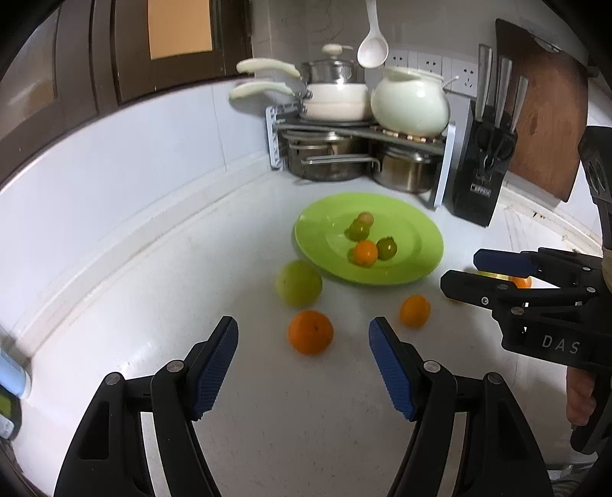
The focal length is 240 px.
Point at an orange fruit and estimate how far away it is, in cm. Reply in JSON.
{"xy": [311, 330], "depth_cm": 19.7}
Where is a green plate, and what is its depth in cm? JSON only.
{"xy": [321, 225], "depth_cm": 35.6}
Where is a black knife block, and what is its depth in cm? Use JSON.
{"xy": [479, 178], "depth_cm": 31.8}
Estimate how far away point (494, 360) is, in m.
0.176
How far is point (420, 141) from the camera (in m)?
0.338
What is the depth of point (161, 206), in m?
0.368
